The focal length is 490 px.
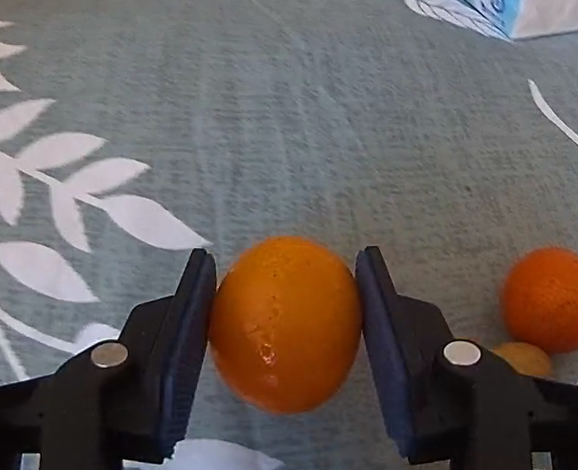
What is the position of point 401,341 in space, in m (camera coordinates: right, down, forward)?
(0.021, 0.021, 0.090)

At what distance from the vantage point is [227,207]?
0.587 ft

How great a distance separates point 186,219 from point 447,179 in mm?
107

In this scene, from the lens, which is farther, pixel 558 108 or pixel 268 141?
pixel 558 108

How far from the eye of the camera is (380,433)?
0.455 feet

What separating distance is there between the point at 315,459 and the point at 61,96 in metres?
0.18

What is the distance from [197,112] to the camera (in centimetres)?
20.1

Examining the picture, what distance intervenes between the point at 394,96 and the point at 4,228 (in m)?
0.18

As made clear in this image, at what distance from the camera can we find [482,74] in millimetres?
236

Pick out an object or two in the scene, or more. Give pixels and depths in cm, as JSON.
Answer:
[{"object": "orange", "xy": [285, 332], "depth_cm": 10.6}]

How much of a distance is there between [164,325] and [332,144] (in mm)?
127

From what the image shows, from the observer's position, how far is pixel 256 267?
0.370ft

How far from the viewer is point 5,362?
135 mm

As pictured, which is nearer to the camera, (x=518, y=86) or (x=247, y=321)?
(x=247, y=321)

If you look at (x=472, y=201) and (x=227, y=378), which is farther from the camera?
(x=472, y=201)

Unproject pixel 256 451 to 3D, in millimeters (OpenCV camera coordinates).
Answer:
(-9, 64, 133)

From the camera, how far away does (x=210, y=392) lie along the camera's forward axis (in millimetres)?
141

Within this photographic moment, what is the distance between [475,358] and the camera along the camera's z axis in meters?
0.08
